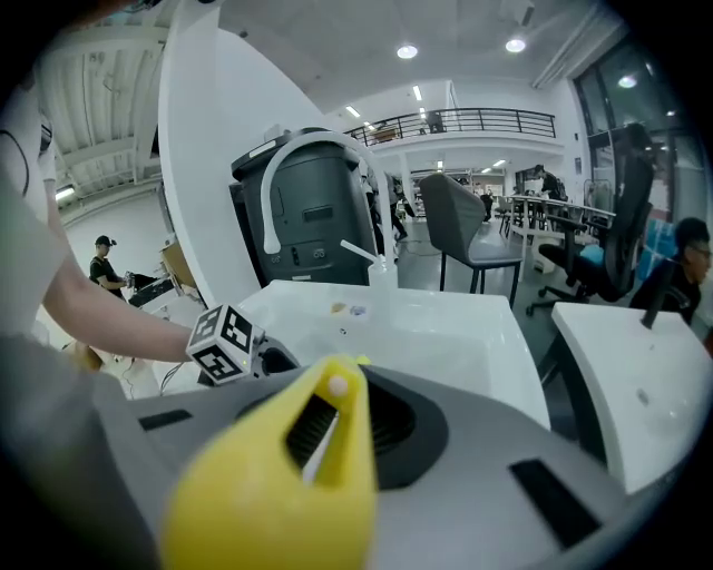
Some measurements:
<question>Is the surface at (468, 224) out past 150 cm from the camera?</question>
<answer>no</answer>
<question>Which lies at the greater depth: the surface at (392, 147) or the surface at (337, 183)?</question>
<answer>the surface at (392, 147)</answer>
<question>How far apart are the surface at (443, 236) and the surface at (337, 183) in real space, point to point?</question>
<answer>58.9 cm</answer>
<question>Quick one: depth of the surface at (497, 262)?</question>
<answer>62.5 cm</answer>
<question>The surface at (470, 177) is how far from the camera?</question>
<answer>348.4 cm</answer>
<question>I need the actual distance from the surface at (497, 262) to the surface at (406, 275), not the on-screen one.</question>
<answer>143.4 cm</answer>
<question>Say the depth of the surface at (406, 275).</question>
<answer>205.8 cm</answer>
<question>What's the straight distance from the surface at (392, 147) over to the surface at (468, 224)?</question>
<answer>485.4 cm</answer>
